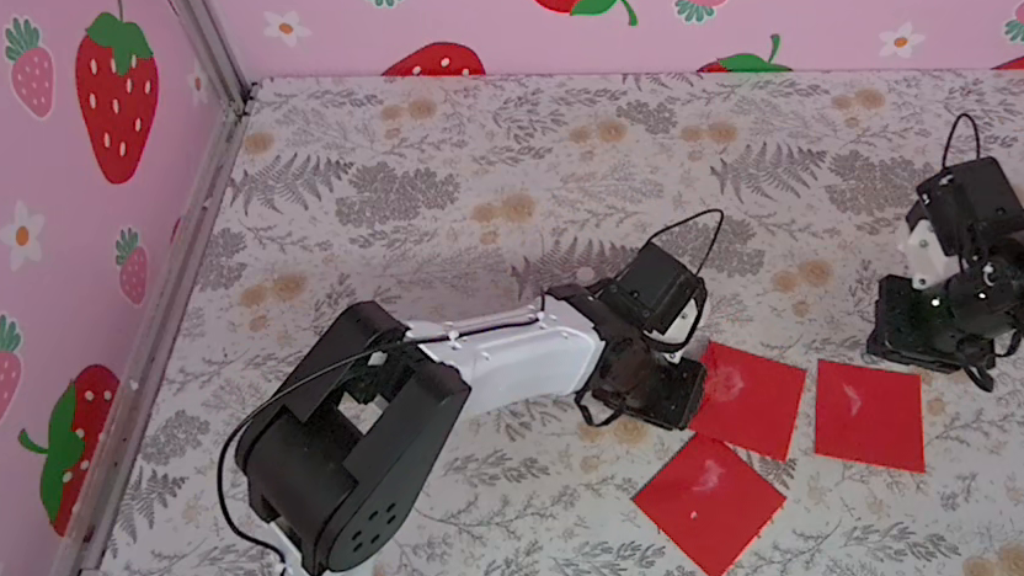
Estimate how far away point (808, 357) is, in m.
0.981
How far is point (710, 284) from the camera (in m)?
1.040
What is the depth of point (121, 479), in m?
0.909
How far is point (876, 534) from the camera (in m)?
0.859
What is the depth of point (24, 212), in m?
0.838
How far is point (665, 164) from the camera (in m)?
1.164
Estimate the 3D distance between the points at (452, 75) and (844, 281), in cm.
59.3
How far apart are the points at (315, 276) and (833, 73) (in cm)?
74.0
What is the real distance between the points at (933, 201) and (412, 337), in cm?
40.7
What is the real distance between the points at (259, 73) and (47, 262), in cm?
45.1
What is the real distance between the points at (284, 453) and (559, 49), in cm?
80.1
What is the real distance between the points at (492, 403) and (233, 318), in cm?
54.9
